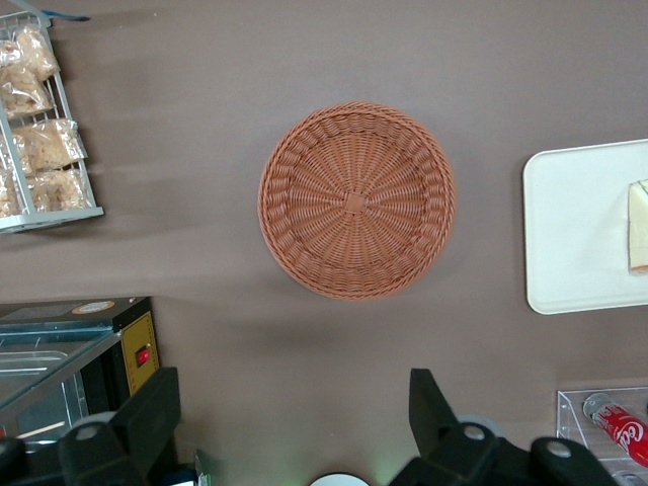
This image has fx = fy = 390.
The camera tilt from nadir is 9°.
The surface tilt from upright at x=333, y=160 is 88°.
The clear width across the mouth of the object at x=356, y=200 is 274 millimeters.
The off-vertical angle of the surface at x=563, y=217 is 90°.
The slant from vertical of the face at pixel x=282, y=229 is 37°.
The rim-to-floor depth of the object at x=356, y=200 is 46 millimeters.
